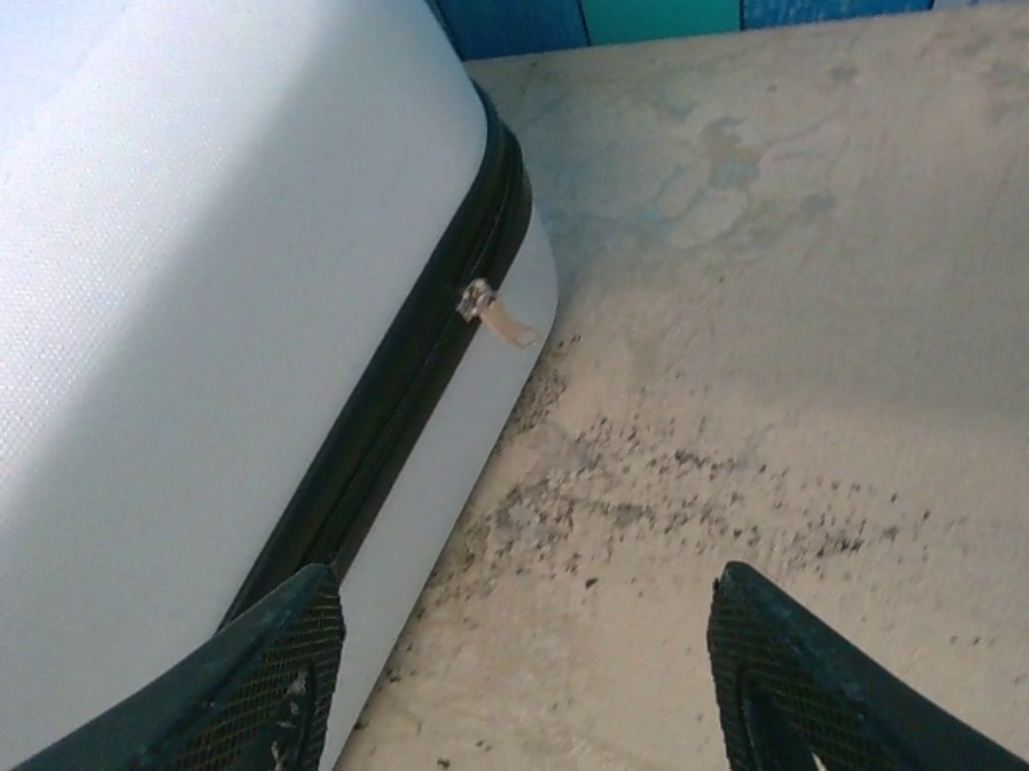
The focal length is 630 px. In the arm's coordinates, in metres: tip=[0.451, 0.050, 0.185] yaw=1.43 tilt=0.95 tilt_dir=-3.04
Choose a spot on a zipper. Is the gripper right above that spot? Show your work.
Zipper: pixel (402, 386)
Where the gripper would land: (672, 641)
Offset right in the image ≈ -0.065 m
Offset up in the image ≈ 0.074 m
Image right, in the arm's axes = (cos(yaw), sin(yaw)) = (cos(1.43), sin(1.43)) = (0.140, 0.990)
Image up, in the arm's axes = (-sin(yaw), cos(yaw)) = (-0.990, 0.140)
Move = offset right × image right + offset up × image up = -0.065 × (0.140, 0.990) + 0.074 × (-0.990, 0.140) = (-0.082, -0.054) m
New position = tip + move = (0.451, 0.050) + (-0.082, -0.054) = (0.369, -0.004) m
Length of the move = √((-0.082)² + (-0.054)²) = 0.098 m
Lined up (within 0.02 m)? 0.098 ≥ 0.02, so no
